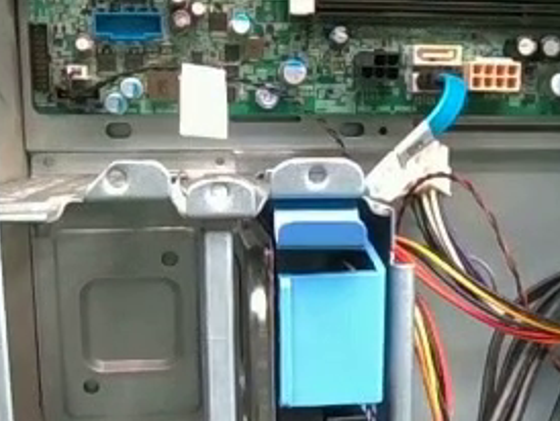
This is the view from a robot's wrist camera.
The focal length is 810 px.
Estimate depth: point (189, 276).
approx. 310 mm
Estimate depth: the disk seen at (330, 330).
approx. 156 mm
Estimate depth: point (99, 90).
approx. 285 mm
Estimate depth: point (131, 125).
approx. 293 mm
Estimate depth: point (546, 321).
approx. 255 mm
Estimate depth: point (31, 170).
approx. 290 mm
